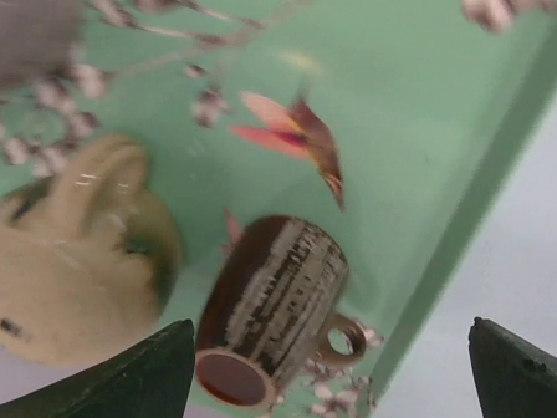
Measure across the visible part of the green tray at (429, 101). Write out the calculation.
Actual size ≈ 20.8 cm
Edge pixels: (85, 41), (461, 253)
Size in pixels = √((461 - 85)² + (253 - 41)²) = 432 px
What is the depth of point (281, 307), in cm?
22.0
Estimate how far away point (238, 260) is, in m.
0.244
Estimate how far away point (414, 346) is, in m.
0.301
